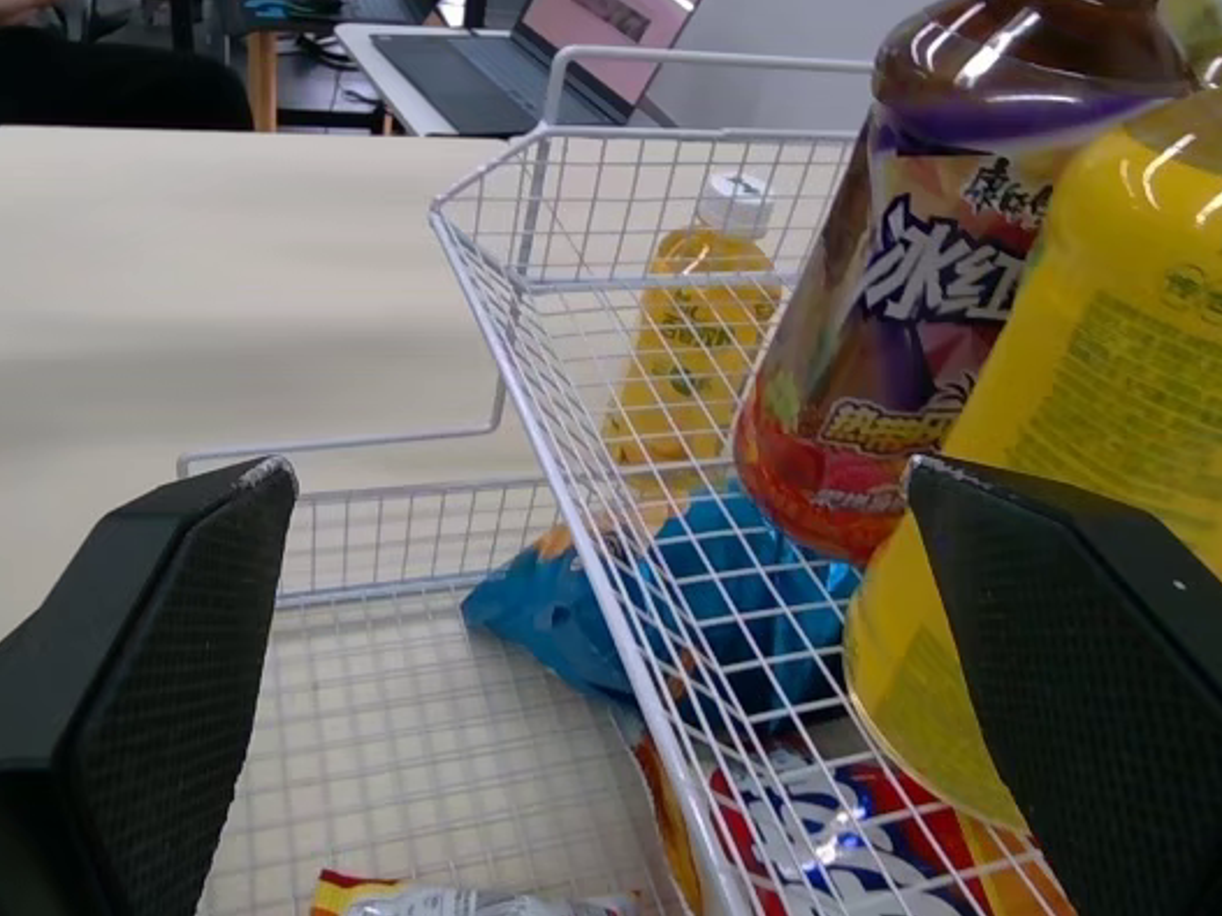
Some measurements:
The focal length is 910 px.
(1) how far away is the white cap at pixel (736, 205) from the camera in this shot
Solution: around 35.4 cm
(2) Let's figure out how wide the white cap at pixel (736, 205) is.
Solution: around 2.7 cm
